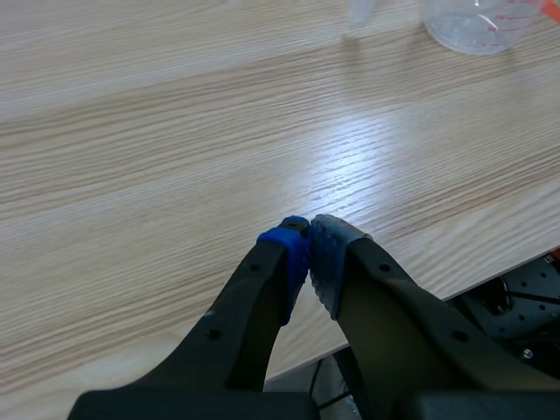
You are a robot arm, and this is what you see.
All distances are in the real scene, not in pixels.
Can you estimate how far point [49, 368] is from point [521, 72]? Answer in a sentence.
The vector from point [521, 72] to point [49, 368] has a length of 34.8 centimeters.

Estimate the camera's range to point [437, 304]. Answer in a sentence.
From the viewpoint of this photo, point [437, 304] is 7.3 centimeters away.

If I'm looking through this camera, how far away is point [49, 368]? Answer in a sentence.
The camera depth at point [49, 368] is 14.4 centimeters.

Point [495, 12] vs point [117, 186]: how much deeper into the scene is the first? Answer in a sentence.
Along the optical axis, point [495, 12] is offset behind point [117, 186] by 3.2 centimeters.

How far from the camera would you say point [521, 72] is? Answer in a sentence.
Relative to the camera, point [521, 72] sits at a depth of 25.7 centimeters.

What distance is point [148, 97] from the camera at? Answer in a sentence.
The estimated depth of point [148, 97] from the camera is 22.8 centimeters.

